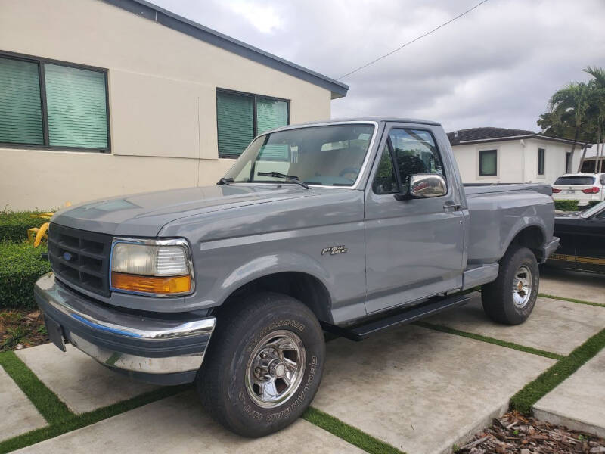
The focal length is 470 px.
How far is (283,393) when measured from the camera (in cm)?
293

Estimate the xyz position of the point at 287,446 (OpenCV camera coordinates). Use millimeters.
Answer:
(-87, 1296, 2768)

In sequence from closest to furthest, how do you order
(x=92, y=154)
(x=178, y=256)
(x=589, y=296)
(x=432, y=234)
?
(x=178, y=256)
(x=432, y=234)
(x=589, y=296)
(x=92, y=154)

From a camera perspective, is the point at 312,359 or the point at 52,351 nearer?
the point at 312,359

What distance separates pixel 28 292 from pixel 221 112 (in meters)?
5.62

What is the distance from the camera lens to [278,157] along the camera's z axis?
4.14 meters

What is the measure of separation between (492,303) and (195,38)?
7231mm

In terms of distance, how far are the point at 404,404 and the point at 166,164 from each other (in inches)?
265

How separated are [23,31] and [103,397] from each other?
19.8 feet

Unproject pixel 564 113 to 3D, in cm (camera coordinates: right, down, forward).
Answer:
(1574, -679, 2808)

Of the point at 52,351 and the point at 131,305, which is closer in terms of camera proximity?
the point at 131,305

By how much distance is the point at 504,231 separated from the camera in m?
4.61

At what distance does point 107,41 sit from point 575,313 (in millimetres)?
7909

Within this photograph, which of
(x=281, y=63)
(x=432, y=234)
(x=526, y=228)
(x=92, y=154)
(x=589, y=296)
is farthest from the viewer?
(x=281, y=63)

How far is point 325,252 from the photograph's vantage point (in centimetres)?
303

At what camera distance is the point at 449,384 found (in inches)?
140

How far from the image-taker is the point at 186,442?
2.81 meters

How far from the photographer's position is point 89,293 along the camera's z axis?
2801mm

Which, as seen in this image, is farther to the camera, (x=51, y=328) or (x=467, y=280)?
(x=467, y=280)

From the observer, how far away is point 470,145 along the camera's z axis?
25578 mm

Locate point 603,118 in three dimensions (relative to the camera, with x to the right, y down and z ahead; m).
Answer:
(17.40, -6.28, 27.05)

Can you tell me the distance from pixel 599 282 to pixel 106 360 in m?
6.93

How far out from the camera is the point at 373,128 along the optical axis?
3.64 meters
